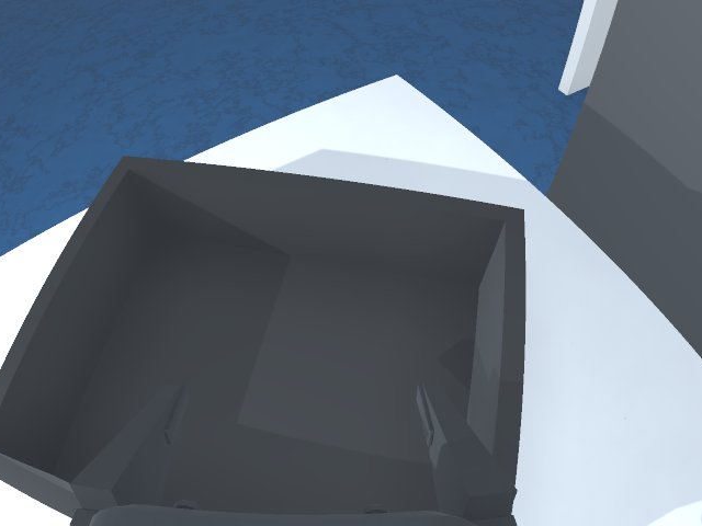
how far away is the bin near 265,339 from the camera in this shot 199 millimeters.
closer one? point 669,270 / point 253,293 Point 253,293.
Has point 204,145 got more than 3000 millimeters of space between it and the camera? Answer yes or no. No.
